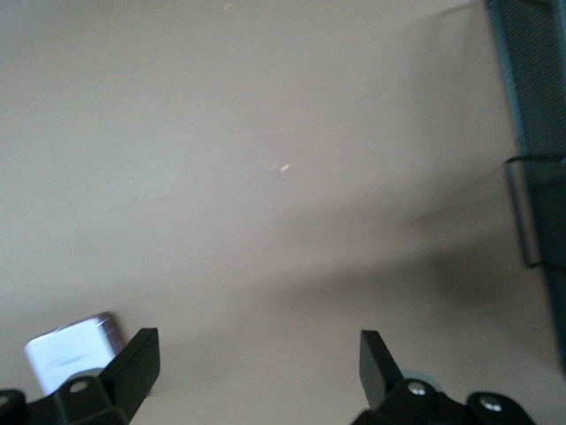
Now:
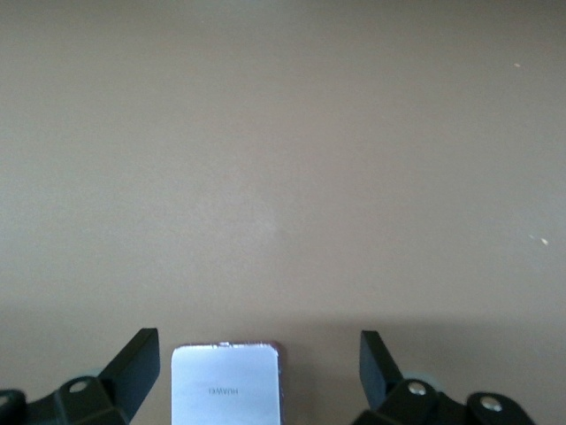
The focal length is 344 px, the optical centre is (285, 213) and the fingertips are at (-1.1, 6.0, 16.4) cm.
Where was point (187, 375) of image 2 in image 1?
[43, 358]
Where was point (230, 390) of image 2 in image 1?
[74, 359]
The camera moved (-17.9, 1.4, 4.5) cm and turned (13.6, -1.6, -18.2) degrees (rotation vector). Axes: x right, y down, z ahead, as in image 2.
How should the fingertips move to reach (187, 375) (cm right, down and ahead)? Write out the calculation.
In image 1: (43, 358)
Lens distortion: small
Corrected for the turn = (43, 358) rotated by (-13.6, 1.6, 18.2) degrees = (-17, 366)
Parallax in x = -17 - 187 = -204 px
Pixels from centre = -17 - 285 = -302 px
Depth = (focal length · move right - pixels from centre · move ahead) / parallax = (344 · (-17.9) - (-302) · 4.5) / (-204) = (-6157.6 - (-1359)) / (-204) = -4798.6 / (-204) = 23.5 cm
Right of the camera = (x - centre x) · depth / focal length = (187 - 285) · 23.5 / 344 = -6.7 cm
Down from the camera = (y - centre y) · depth / focal length = (375 - 213) · 23.5 / 344 = 11.1 cm
Offset = (right, down, depth) - fingertips = (-6.7, 11.1, 23.5) - (-1.1, 6.0, 16.4) = (-5.6, 5.1, 7.1) cm
Would the fingertips close on that exact spot? no
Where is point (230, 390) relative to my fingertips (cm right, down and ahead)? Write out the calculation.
In image 1: (74, 359)
Lens distortion: small
Corrected for the turn = (74, 359) rotated by (-13.6, 1.6, 18.2) degrees = (12, 378)
Parallax in x = 12 - 230 = -218 px
Pixels from centre = 12 - 285 = -273 px
Depth = (focal length · move right - pixels from centre · move ahead) / parallax = (344 · (-17.9) - (-273) · 4.5) / (-218) = (-6157.6 - (-1228.5)) / (-218) = -4929.1 / (-218) = 22.6 cm
Right of the camera ≈ -3.6 cm
Down from the camera ≈ 11.8 cm
Offset = (right, down, depth) - fingertips = (-3.6, 11.8, 22.6) - (-1.1, 6.0, 16.4) = (-2.5, 5.8, 6.2) cm
Would the fingertips close on that exact spot? no
